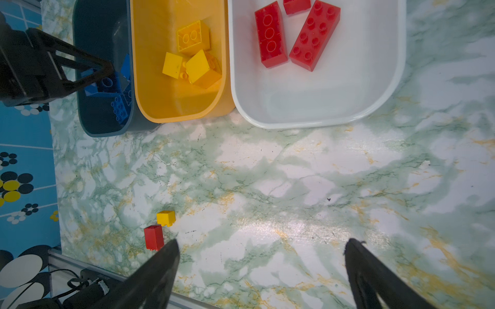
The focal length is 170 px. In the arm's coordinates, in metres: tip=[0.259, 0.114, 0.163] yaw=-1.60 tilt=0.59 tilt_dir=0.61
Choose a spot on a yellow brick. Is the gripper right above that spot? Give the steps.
Yellow brick: at (193, 35)
Spot straight below the gripper: (300, 189)
Offset right in the image ~ -0.159 m
Offset up in the image ~ 0.218 m
Image right, in the arm's axes = (cos(yaw), sin(yaw)) = (cos(-1.60), sin(-1.60)) = (-0.029, -1.000)
Image up, in the arm's axes = (-sin(yaw), cos(yaw)) = (1.000, -0.029)
Move = offset right * image right + offset up * image up = -0.159 * (-0.029, -1.000) + 0.218 * (1.000, -0.029) = (0.223, 0.153) m
New position = tip + move = (0.259, 0.114) + (0.223, 0.153) = (0.482, 0.267) m
Length of the move = sqrt(0.223**2 + 0.153**2) = 0.270 m
Lined up (within 0.02 m)? 0.270 >= 0.02, so no
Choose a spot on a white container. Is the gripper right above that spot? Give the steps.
White container: at (284, 97)
Spot straight below the gripper: (300, 189)
Offset right in the image ~ -0.019 m
Offset up in the image ~ 0.119 m
Image right, in the arm's axes = (cos(yaw), sin(yaw)) = (cos(-1.60), sin(-1.60)) = (-0.029, -1.000)
Image up, in the arm's axes = (-sin(yaw), cos(yaw)) = (1.000, -0.029)
Move = offset right * image right + offset up * image up = -0.019 * (-0.029, -1.000) + 0.119 * (1.000, -0.029) = (0.120, 0.016) m
New position = tip + move = (0.259, 0.114) + (0.120, 0.016) = (0.379, 0.130) m
Length of the move = sqrt(0.120**2 + 0.016**2) = 0.121 m
Lined up (within 0.02 m)? 0.121 >= 0.02, so no
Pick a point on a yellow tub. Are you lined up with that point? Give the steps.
Yellow tub: at (171, 101)
Spot straight below the gripper: (300, 189)
Offset right in the image ~ -0.224 m
Offset up in the image ~ 0.133 m
Image right, in the arm's axes = (cos(yaw), sin(yaw)) = (cos(-1.60), sin(-1.60)) = (-0.029, -1.000)
Image up, in the arm's axes = (-sin(yaw), cos(yaw)) = (1.000, -0.029)
Move = offset right * image right + offset up * image up = -0.224 * (-0.029, -1.000) + 0.133 * (1.000, -0.029) = (0.139, 0.220) m
New position = tip + move = (0.259, 0.114) + (0.139, 0.220) = (0.398, 0.334) m
Length of the move = sqrt(0.139**2 + 0.220**2) = 0.260 m
Lined up (within 0.02 m)? 0.260 >= 0.02, so no
